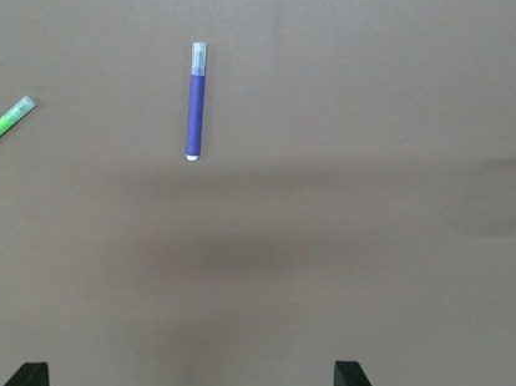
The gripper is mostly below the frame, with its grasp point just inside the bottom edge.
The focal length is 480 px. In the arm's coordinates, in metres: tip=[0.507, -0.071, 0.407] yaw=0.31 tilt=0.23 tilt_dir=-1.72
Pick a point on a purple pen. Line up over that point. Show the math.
Purple pen: at (198, 47)
Spot straight below the gripper: (250, 140)
Gap right in the image ≈ -0.057 m
Gap up in the image ≈ 0.104 m
Image right, in the arm's axes = (cos(yaw), sin(yaw)) = (cos(0.31), sin(0.31)) = (0.952, 0.305)
Image up, in the arm's axes = (-sin(yaw), cos(yaw)) = (-0.305, 0.952)
Move = gap right × image right + gap up × image up = -0.057 × (0.952, 0.305) + 0.104 × (-0.305, 0.952) = (-0.086, 0.082) m
New position = tip + move = (0.507, -0.071) + (-0.086, 0.082) = (0.421, 0.011) m
Distance to move = √((-0.086)² + 0.082²) = 0.119 m
Lined up already (within 0.02 m)? 0.119 ≥ 0.02, so no
